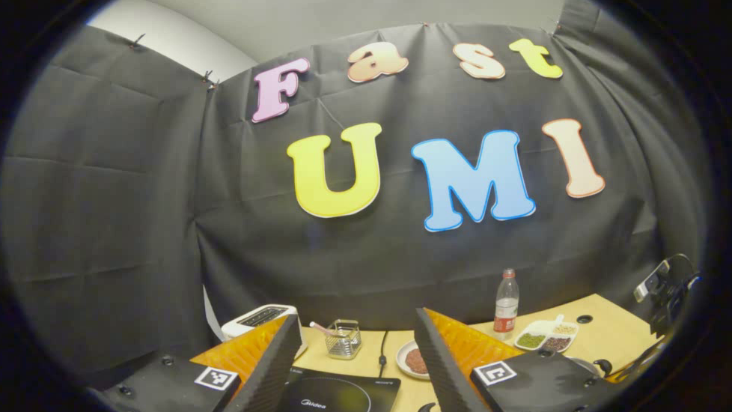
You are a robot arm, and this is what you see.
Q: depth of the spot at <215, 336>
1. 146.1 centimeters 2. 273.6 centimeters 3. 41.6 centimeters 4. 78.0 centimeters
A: 4
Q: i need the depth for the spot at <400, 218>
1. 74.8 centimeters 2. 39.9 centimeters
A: 1
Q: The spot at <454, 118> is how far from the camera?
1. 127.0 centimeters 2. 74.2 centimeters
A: 2
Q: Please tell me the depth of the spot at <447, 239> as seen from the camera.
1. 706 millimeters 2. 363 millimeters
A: 1
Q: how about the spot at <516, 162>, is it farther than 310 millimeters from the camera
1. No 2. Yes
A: 2
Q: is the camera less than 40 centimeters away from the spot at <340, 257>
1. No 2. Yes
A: 1
